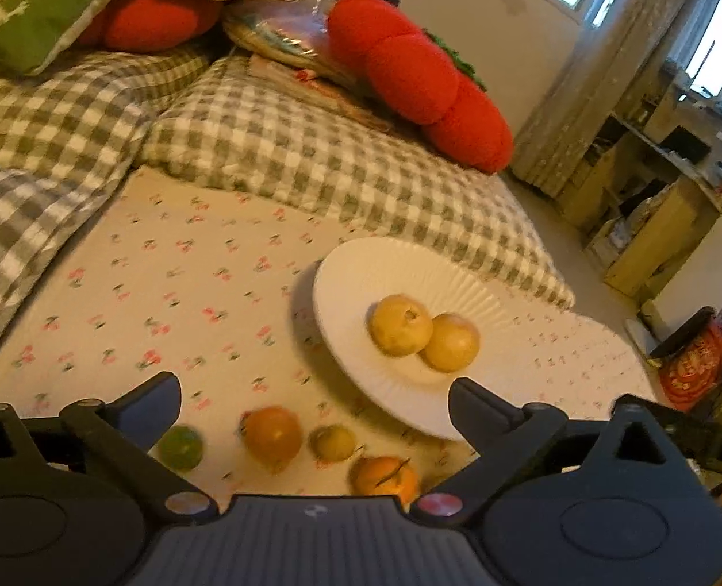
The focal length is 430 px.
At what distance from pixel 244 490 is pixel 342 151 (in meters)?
0.359

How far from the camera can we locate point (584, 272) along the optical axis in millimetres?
1852

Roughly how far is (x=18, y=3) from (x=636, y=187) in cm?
267.6

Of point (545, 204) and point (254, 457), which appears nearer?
point (254, 457)

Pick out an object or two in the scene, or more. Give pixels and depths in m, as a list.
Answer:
- small yellow-green fruit (333, 442): 0.258 m
- tangerine (385, 476): 0.245 m
- white ribbed plate (356, 278): 0.365 m

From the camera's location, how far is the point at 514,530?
0.054m

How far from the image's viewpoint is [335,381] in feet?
1.041

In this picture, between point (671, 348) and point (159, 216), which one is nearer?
point (159, 216)

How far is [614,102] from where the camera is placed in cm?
194.4

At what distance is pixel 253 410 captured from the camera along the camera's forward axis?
0.269 meters

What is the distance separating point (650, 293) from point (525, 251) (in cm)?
188.4

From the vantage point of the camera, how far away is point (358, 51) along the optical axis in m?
0.501

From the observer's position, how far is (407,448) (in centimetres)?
30.3

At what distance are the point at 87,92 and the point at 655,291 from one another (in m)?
2.402

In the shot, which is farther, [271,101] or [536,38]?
[536,38]

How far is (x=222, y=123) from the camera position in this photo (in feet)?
1.289

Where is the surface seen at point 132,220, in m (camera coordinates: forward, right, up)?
(0.331, -0.197, 0.062)

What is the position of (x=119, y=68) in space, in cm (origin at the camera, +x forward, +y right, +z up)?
(36.4, -25.7, 24.6)
